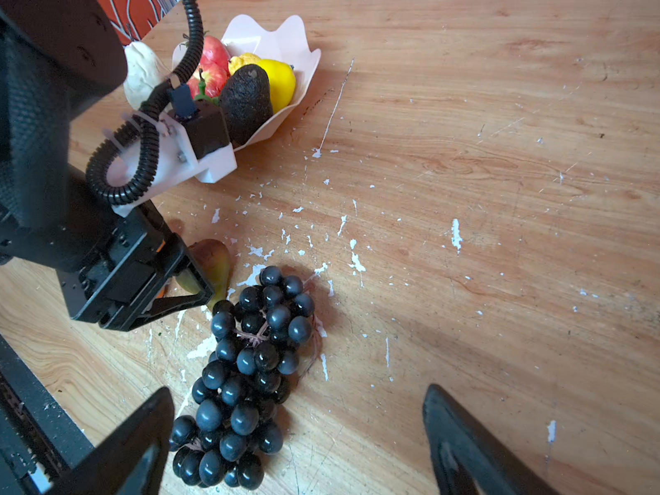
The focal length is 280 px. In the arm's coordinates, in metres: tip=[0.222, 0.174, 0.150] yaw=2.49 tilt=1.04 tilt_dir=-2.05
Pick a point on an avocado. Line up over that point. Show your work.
Avocado: pixel (246, 106)
Spot straight below the gripper: (350, 414)
Error right in the image ≈ -0.072 m
Error up in the image ≈ 0.247 m
Image right, in the arm's axes = (cos(yaw), sin(yaw)) = (cos(2.49), sin(2.49)) = (-0.795, 0.606)
Image up, in the arm's axes = (-sin(yaw), cos(yaw)) = (-0.606, -0.795)
Move = error right × image right + error up × image up = -0.072 × (-0.795, 0.606) + 0.247 × (-0.606, -0.795) = (-0.092, -0.240) m
New position = tip + move = (0.222, 0.174) + (-0.092, -0.240) = (0.130, -0.066) m
Length of the move = √((-0.092)² + (-0.240)²) = 0.257 m
Lined up already (within 0.02 m)? 0.257 ≥ 0.02, so no
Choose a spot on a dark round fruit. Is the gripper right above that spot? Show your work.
Dark round fruit: pixel (243, 419)
Spot straight below the gripper: (350, 414)
Error right in the image ≈ -0.062 m
Error up in the image ≈ -0.005 m
Image right, in the arm's axes = (cos(yaw), sin(yaw)) = (cos(2.49), sin(2.49)) = (-0.795, 0.606)
Image up, in the arm's axes = (-sin(yaw), cos(yaw)) = (-0.606, -0.795)
Move = error right × image right + error up × image up = -0.062 × (-0.795, 0.606) + (-0.005) × (-0.606, -0.795) = (0.052, -0.034) m
New position = tip + move = (0.222, 0.174) + (0.052, -0.034) = (0.274, 0.140) m
Length of the move = √(0.052² + (-0.034)²) = 0.062 m
Lined up (within 0.02 m)? 0.062 ≥ 0.02, so no
